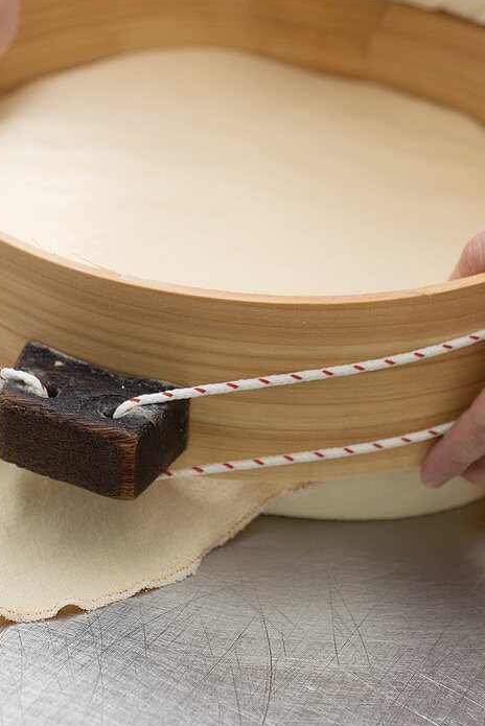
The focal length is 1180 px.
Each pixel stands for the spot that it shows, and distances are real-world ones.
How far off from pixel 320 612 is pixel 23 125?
0.52 meters

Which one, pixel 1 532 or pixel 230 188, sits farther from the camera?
pixel 230 188

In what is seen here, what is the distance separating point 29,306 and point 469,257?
29 cm

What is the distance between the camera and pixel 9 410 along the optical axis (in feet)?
2.40

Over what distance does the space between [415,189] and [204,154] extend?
0.19 metres

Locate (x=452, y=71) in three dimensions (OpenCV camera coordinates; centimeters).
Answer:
(21, -29, 116)

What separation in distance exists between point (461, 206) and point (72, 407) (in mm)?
450

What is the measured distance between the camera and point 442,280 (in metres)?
0.91

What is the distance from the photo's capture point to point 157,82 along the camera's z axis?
3.84ft

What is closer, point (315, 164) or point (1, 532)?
point (1, 532)

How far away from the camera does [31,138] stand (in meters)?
1.04

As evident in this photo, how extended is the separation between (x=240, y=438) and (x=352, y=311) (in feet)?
0.41

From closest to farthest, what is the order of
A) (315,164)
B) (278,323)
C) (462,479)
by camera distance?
(278,323)
(462,479)
(315,164)

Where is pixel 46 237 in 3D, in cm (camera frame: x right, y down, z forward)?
(-15, -10, 91)

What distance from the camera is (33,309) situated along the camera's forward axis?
2.50 ft

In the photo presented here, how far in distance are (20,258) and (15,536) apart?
7.6 inches

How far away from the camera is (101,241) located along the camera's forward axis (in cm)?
91

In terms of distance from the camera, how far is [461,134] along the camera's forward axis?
1.13 metres

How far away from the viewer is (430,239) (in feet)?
3.18

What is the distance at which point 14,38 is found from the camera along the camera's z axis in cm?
109

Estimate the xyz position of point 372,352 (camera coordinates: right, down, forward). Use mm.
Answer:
(82, -7, 745)

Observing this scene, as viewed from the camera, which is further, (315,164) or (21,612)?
(315,164)

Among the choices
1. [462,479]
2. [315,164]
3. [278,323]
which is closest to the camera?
[278,323]
